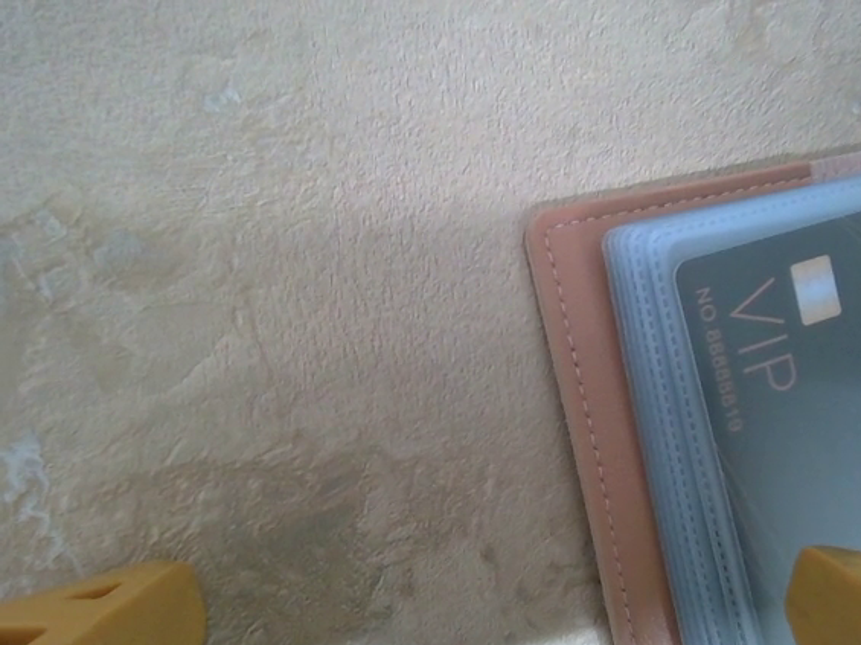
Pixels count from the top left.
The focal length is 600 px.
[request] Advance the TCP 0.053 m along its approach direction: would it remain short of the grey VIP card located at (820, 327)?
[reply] No
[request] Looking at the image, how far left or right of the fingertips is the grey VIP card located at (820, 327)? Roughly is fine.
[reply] 6 cm right, roughly.
